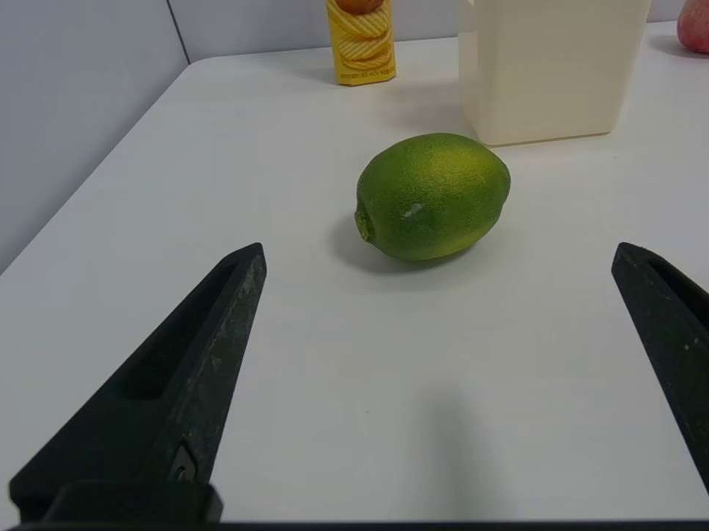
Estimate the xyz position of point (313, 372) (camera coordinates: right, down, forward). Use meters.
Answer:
(-0.019, 0.052, 0.235)

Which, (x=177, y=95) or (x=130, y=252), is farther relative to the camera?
(x=177, y=95)

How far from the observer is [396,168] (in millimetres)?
250

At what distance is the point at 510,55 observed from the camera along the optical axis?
312 mm

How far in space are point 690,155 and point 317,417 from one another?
12.55 inches

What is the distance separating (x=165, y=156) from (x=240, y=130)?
6.7 centimetres

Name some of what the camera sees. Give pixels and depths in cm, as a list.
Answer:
- green oval fruit [433, 197]: 24.4 cm

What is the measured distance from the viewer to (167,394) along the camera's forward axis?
78 millimetres

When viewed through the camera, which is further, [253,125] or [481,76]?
[253,125]

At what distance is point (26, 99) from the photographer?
0.366 metres

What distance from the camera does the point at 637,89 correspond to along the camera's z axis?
0.405 m

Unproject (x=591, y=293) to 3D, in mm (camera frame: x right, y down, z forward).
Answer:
(127, 15, 245)

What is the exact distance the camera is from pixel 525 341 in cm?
22.9

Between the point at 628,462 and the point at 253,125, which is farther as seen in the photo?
the point at 253,125

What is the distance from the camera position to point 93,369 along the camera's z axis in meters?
0.258

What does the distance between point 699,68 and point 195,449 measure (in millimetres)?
540

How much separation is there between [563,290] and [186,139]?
350 millimetres

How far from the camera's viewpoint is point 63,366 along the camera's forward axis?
26.3 centimetres
